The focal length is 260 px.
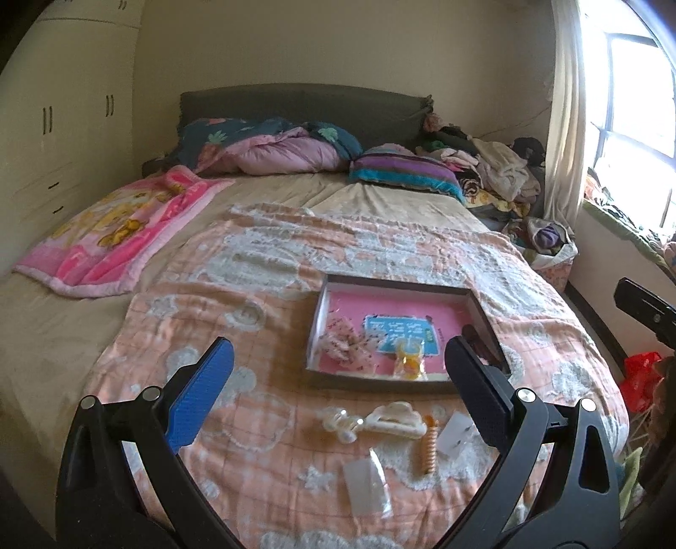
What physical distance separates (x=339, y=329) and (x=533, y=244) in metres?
1.53

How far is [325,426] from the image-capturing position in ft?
0.84

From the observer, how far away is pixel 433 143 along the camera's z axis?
64.20 inches

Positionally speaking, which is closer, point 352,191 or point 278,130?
point 352,191

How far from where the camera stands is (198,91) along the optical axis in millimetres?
1658

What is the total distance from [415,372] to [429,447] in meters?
0.12

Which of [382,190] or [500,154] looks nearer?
[382,190]

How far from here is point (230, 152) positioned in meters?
1.11

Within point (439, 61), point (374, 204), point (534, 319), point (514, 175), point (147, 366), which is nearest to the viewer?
point (147, 366)

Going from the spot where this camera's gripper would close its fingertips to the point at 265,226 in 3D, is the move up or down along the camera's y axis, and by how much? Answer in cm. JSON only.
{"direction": "up", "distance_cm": 15.4}

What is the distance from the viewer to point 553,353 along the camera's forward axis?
0.37 meters

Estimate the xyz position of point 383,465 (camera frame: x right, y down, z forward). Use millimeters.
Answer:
(54, 227, 235)

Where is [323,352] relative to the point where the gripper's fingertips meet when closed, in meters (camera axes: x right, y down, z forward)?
(-0.020, 0.086, 0.235)

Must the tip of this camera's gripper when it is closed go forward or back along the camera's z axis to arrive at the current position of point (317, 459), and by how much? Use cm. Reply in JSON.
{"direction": "forward", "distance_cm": 10.6}

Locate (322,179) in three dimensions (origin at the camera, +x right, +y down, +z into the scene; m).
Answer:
(-0.076, -0.460, 1.277)

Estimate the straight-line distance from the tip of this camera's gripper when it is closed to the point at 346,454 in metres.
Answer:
0.21

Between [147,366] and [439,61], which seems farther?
[439,61]

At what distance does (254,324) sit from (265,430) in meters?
0.18

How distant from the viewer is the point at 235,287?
0.48 m

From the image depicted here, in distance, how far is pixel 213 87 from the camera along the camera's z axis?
5.605 feet

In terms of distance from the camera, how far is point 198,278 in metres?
0.49

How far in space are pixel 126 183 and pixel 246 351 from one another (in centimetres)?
275.2

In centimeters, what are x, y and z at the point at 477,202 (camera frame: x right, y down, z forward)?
(95.1, -45.1, 155.1)

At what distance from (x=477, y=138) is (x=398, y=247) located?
1804 millimetres

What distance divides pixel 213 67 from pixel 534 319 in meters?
2.72

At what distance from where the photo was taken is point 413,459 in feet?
0.79

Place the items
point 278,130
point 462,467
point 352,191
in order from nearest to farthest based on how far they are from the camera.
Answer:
point 462,467 < point 352,191 < point 278,130
